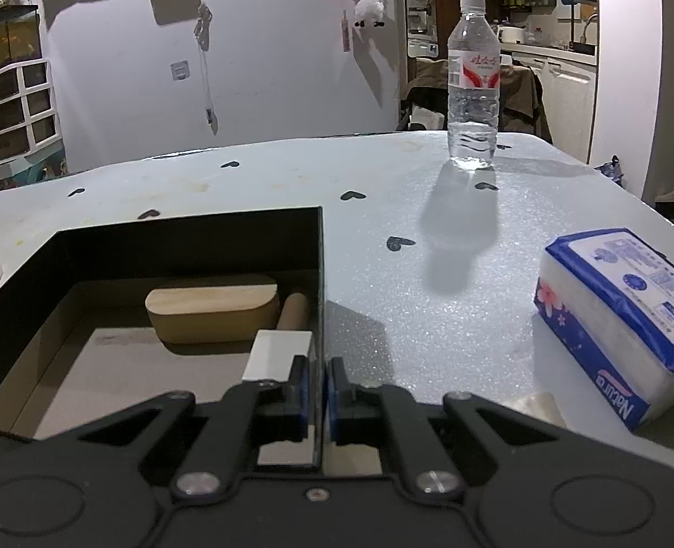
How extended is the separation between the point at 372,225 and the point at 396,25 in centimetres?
95.3

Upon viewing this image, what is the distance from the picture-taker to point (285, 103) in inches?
44.95

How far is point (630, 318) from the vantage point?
0.541ft

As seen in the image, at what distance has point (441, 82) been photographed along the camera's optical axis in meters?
1.054

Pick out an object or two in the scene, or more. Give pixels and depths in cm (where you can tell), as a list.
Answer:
- white block (280, 353): 20.4 cm
- wooden roller (294, 315): 23.7 cm
- black open box (149, 236): 25.0 cm
- blue tissue pack (635, 323): 16.1 cm
- water bottle (472, 85)
- wooden oval block (214, 315): 23.1 cm

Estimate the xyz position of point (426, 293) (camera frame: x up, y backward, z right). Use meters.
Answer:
(-0.014, -0.280, 0.063)

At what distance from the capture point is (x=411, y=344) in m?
0.238

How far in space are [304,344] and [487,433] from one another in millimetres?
146

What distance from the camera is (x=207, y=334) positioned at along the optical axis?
0.237m

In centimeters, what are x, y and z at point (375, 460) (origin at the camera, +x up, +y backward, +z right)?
(-7.8, -15.7, 1.7)

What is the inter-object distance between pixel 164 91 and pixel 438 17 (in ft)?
8.595

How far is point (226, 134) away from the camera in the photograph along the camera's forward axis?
3.845ft

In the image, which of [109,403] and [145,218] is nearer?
[109,403]

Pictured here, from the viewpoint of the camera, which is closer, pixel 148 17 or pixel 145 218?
pixel 145 218

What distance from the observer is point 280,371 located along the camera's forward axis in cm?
19.1

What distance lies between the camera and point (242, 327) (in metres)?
0.237

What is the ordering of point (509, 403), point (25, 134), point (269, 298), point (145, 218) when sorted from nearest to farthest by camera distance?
point (509, 403), point (269, 298), point (145, 218), point (25, 134)

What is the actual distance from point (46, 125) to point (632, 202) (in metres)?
1.479
